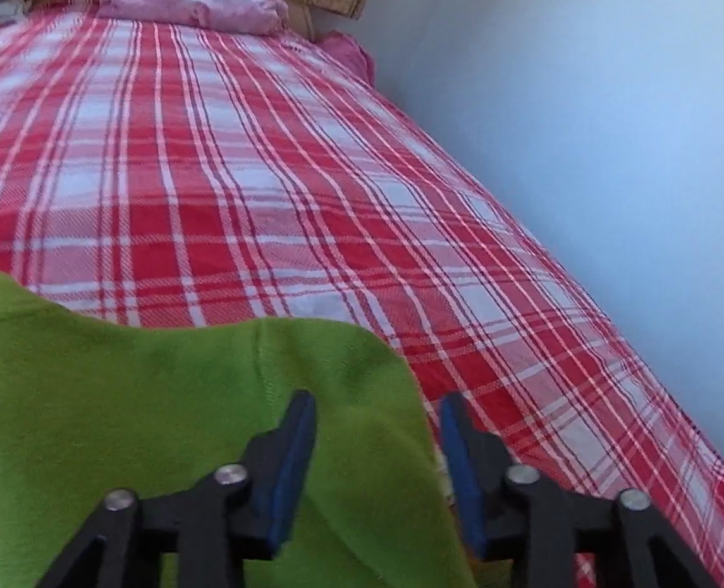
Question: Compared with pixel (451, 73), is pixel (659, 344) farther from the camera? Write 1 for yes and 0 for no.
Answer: 0

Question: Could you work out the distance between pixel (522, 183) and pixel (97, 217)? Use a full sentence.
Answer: A string stretched from pixel (522, 183) to pixel (97, 217) would measure 1.43 m.

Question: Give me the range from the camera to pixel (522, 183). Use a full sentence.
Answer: Judging by eye, pixel (522, 183) is 1.36 m from the camera.

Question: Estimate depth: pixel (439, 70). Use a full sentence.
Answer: The estimated depth of pixel (439, 70) from the camera is 1.61 m.

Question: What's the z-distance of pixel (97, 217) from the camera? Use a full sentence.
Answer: From where the picture was taken, pixel (97, 217) is about 0.24 m away.

